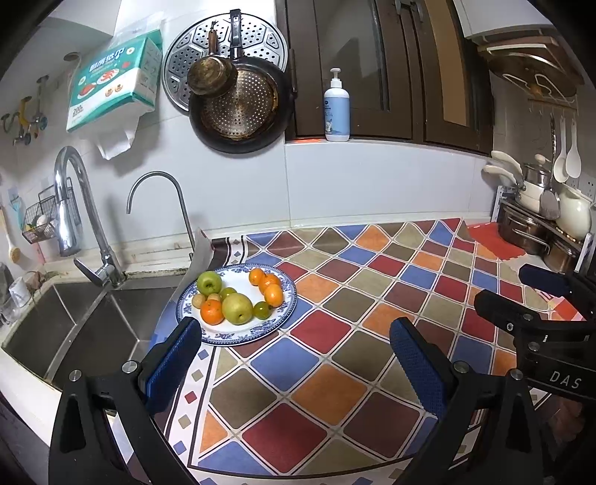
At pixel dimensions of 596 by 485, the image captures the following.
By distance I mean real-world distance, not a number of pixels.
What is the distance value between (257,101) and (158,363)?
471 mm

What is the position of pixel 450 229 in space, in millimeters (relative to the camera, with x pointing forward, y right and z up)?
(563, 458, 72)

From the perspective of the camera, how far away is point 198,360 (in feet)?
0.935

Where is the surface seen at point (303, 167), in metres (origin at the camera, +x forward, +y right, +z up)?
(0.507, 0.019, 0.200)

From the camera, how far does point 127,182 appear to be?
18.38 inches

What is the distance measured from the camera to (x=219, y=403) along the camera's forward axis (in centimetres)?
22.7

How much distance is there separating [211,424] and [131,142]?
0.556 meters

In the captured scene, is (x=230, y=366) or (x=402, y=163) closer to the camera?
(x=230, y=366)

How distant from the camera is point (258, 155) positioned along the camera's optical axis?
0.484 metres

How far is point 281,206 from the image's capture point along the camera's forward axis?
54.8cm

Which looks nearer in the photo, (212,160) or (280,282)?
(280,282)

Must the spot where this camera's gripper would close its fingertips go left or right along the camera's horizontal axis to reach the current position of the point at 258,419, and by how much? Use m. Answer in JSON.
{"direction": "left", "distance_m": 0.042}

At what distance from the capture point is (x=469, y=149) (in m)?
0.555

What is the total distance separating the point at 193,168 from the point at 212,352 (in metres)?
0.409

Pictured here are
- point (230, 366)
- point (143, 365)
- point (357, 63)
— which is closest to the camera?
point (143, 365)

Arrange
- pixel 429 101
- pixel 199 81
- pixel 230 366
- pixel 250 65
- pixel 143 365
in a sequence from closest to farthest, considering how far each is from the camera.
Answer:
pixel 143 365 → pixel 230 366 → pixel 199 81 → pixel 250 65 → pixel 429 101

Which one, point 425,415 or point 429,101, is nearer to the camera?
point 425,415

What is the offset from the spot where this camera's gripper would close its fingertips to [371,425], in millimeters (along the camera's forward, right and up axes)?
(61, 84, -155)

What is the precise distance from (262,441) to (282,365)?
0.111 m

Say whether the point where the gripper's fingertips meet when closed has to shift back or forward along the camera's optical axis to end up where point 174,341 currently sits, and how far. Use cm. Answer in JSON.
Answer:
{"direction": "back", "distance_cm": 5.0}

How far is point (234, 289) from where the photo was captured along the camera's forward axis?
397 mm

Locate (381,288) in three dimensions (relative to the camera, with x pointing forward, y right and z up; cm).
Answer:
(40.4, 16.0, -6.6)

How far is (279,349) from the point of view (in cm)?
30.4

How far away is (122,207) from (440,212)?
92.9cm

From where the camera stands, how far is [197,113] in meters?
0.387

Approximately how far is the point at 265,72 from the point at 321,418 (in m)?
0.574

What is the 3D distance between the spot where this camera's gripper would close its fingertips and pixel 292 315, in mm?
242
